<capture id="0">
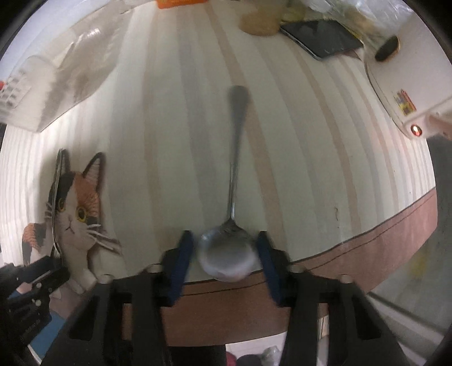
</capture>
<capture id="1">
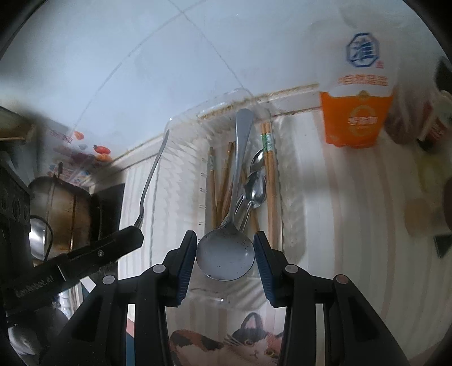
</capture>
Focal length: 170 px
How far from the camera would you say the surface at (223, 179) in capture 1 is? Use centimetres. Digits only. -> 28.6
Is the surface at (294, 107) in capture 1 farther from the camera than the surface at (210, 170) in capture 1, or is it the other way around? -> surface at (210, 170) in capture 1
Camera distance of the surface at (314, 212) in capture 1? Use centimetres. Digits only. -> 20.2
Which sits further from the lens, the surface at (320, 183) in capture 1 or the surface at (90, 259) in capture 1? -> surface at (320, 183) in capture 1
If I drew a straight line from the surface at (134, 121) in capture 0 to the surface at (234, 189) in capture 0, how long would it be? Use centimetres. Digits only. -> 11.2
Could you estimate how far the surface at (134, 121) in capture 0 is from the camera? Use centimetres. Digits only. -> 13.9
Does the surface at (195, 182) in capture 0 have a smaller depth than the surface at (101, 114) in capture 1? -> Yes
